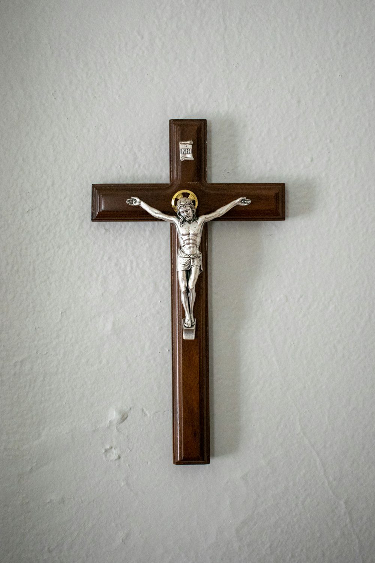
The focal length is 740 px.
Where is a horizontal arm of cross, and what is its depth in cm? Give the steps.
Position in the image: (204, 194)
Opposite edges: (93, 201), (284, 201)
Span in pixels = 284 - 93 = 191 px
Physical span ≈ 14.1 cm
Distance from the camera = focal length * physical span / span in pixels = 740 * 14.1 / 191 = 54.6 cm
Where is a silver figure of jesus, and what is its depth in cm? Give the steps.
Position in the image: (188, 244)
Opposite edges: (187, 198), (192, 336)
Span in pixels = sqrt((192 - 187)^2 + (336 - 198)^2) = 138 px
Physical span ≈ 9.9 cm
Distance from the camera = focal length * physical span / span in pixels = 740 * 9.9 / 138 = 53.1 cm
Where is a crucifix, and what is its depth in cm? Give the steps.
Position in the image: (190, 263)
Opposite edges: (187, 119), (190, 462)
Span in pixels = sqrt((190 - 187)^2 + (462 - 119)^2) = 343 px
Physical span ≈ 25.2 cm
Distance from the camera = focal length * physical span / span in pixels = 740 * 25.2 / 343 = 54.4 cm
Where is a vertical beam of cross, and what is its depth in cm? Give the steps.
Position in the image: (197, 347)
Opposite edges: (189, 119), (191, 462)
Span in pixels = sqrt((191 - 189)^2 + (462 - 119)^2) = 343 px
Physical span ≈ 25.2 cm
Distance from the camera = focal length * physical span / span in pixels = 740 * 25.2 / 343 = 54.4 cm
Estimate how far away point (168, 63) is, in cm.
56.6
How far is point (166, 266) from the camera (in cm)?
55.9
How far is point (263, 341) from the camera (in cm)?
56.0
